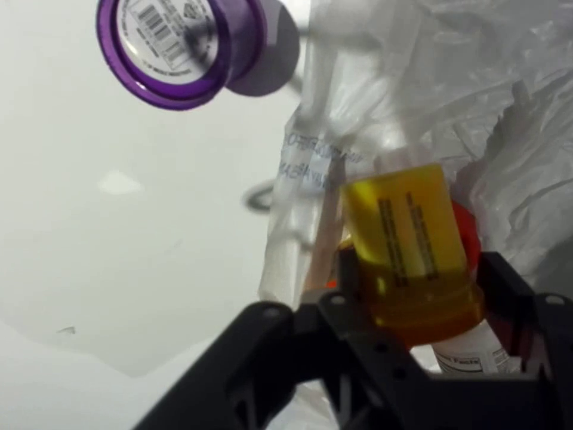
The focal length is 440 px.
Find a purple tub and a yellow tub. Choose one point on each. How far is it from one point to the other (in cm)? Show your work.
Purple tub: at (165, 41), depth ≈ 14.9 cm
Yellow tub: at (413, 239), depth ≈ 15.0 cm
Offset in the image plane ≈ 10.8 cm
Depth offset = 15.0 - 14.9 = 0.1 cm
Total distance = √(offset in the image plane² + depth offset²) = √(10.8² + 0.1²) = 10.8 cm
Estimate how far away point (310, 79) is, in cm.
19.0
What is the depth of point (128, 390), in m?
0.335
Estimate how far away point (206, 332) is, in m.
0.297
